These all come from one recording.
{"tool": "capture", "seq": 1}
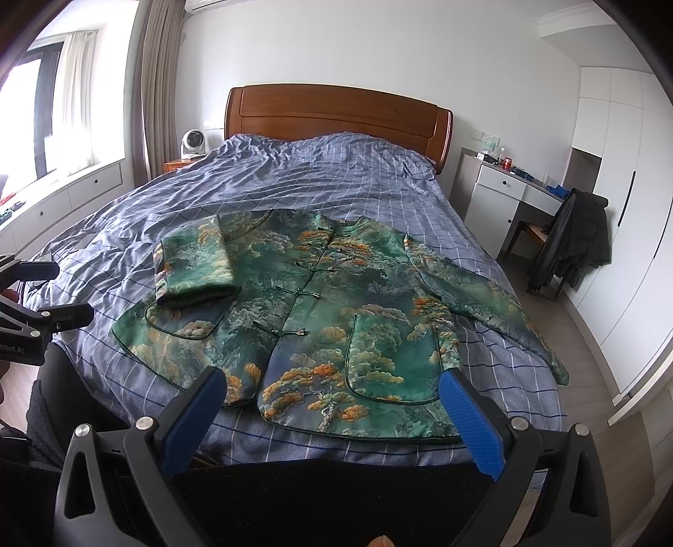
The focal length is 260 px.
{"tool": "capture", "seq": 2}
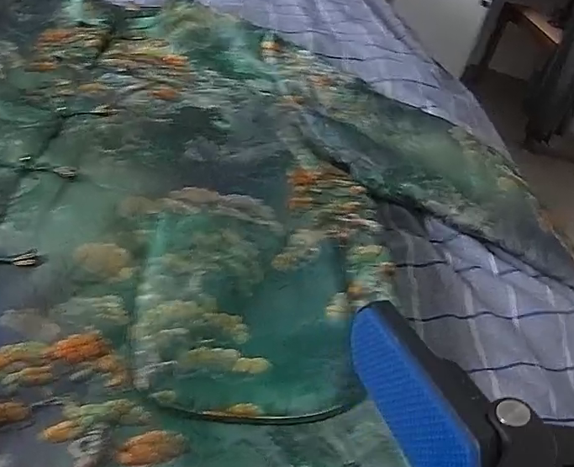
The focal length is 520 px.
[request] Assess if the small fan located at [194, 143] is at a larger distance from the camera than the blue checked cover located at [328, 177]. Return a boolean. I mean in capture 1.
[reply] True
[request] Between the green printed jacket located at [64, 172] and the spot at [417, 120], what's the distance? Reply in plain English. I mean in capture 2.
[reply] Straight-line distance, the green printed jacket located at [64, 172] to the spot at [417, 120]: 0.38 m.
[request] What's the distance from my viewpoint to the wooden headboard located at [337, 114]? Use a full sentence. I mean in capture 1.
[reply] Along the camera's viewing axis, the wooden headboard located at [337, 114] is 1.66 m out.
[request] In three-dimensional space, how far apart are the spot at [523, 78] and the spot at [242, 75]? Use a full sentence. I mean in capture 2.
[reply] As the crow flies, the spot at [523, 78] to the spot at [242, 75] is 2.36 m.
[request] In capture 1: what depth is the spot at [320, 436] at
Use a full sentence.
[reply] The depth at the spot at [320, 436] is 0.29 m.
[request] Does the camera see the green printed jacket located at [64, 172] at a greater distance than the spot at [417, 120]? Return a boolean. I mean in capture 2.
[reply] False
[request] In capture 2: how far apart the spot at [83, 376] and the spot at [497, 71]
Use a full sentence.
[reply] In the real scene, the spot at [83, 376] and the spot at [497, 71] are separated by 2.55 m, point to point.
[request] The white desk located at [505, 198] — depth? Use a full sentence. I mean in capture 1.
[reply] The white desk located at [505, 198] sits 1.50 m from the camera.
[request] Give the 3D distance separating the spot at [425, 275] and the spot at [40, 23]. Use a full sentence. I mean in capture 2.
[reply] Taking depth into account, the spot at [425, 275] and the spot at [40, 23] are 0.50 m apart.
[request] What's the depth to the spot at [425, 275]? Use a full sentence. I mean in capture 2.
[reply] The camera sees the spot at [425, 275] at a depth of 0.42 m.
